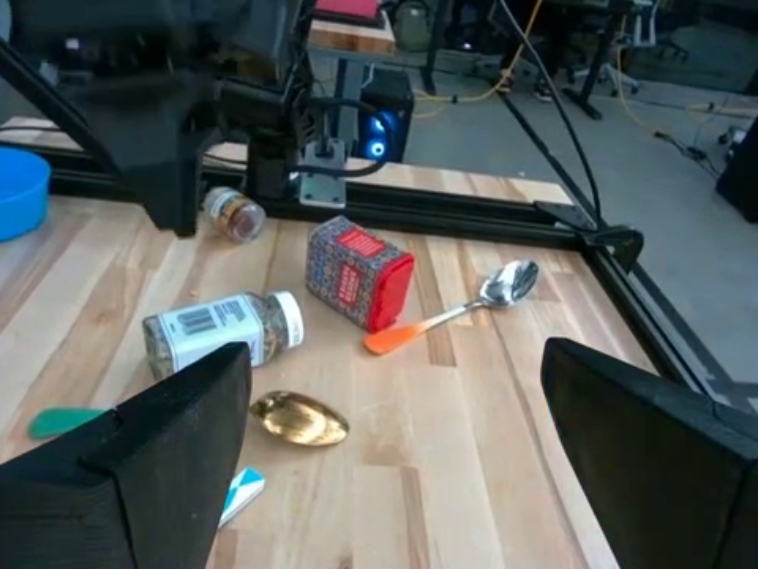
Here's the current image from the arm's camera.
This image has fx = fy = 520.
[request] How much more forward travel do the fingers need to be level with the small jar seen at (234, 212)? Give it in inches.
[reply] 15.7 inches in the pointing direction.
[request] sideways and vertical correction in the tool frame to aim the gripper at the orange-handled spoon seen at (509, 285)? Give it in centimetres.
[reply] The gripper should go 12.8 centimetres to the right and 11.7 centimetres down.
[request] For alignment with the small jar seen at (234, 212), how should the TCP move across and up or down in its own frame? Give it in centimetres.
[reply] In the gripper's frame, pointing the fingers straight at the small jar seen at (234, 212) calls for a shift of 13.5 centimetres to the left and 5.7 centimetres down.
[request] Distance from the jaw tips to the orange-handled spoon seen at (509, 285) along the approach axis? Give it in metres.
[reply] 0.357 metres ahead.
